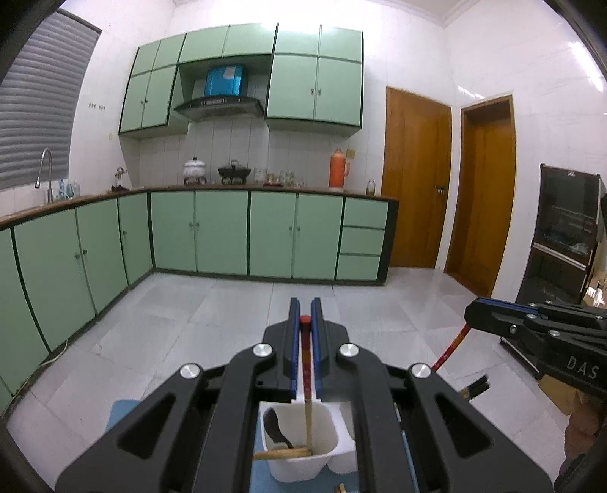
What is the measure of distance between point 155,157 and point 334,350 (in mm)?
2816

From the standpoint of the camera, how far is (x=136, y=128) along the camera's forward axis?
1.58 metres

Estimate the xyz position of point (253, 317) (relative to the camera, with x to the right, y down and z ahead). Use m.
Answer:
(-0.328, 0.440, 1.428)

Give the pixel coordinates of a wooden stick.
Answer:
[282, 453]

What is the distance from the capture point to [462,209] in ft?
7.43

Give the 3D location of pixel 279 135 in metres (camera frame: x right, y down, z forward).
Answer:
(-0.252, -1.132, 2.119)

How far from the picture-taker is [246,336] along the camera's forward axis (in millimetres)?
1244

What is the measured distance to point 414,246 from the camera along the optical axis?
2.55 meters

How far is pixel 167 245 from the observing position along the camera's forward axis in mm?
1831

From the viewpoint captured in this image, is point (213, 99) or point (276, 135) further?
point (276, 135)

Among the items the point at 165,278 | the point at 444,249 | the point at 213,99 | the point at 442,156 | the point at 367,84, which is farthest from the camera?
the point at 444,249

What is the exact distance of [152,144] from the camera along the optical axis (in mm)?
2030

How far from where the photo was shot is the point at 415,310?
1634 mm

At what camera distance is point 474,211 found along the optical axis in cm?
215.0

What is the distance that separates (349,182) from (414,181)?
76.3 cm

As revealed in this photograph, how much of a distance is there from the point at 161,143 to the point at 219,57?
3.774 ft

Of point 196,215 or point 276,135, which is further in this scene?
point 276,135

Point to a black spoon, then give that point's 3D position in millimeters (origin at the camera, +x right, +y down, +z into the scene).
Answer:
(274, 428), at (-30, 183, 185)

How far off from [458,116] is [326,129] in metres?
1.75

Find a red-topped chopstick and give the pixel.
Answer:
(305, 364)

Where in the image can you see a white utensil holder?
(299,468)
